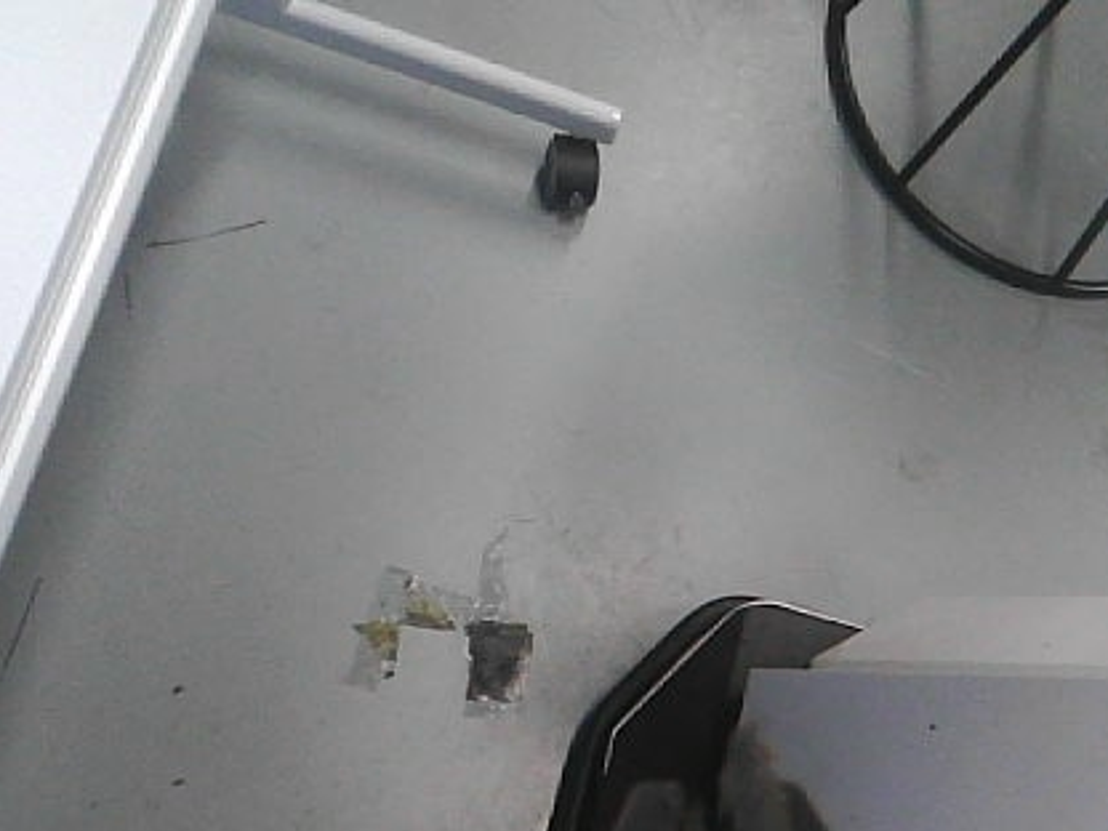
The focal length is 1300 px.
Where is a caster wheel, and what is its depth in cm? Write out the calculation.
Location: (571, 166)
Edges: (568, 137), (568, 211)
Size in pixels = 211 - 137 = 74 px
Actual size ≈ 6.1 cm
Distance = focal length × actual size / size in pixels = 1300 × 6.1 / 74 = 107.2 cm
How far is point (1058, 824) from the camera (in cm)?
57.0
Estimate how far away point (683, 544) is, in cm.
109.4
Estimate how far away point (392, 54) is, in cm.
107.2
